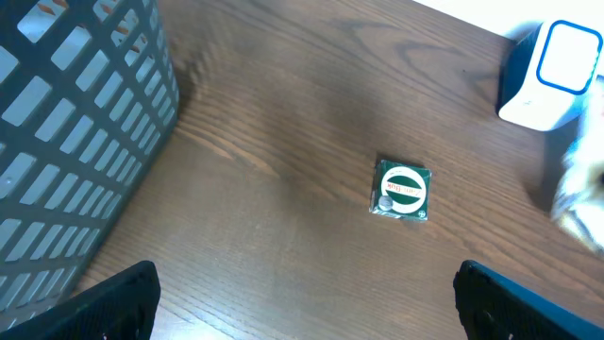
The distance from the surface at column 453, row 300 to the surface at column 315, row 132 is 26 centimetres.
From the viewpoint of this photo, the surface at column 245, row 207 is 36 centimetres away.
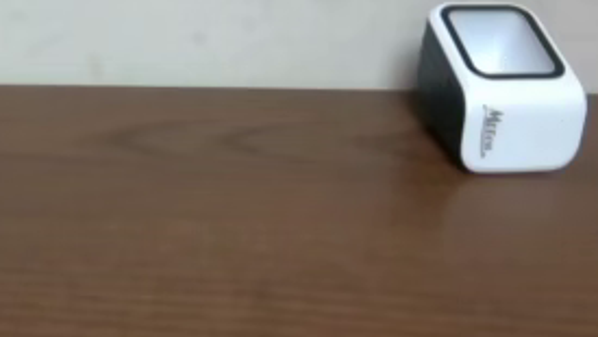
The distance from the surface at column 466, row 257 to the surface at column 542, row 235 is 6 centimetres.
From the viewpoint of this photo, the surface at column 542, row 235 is 47 centimetres away.
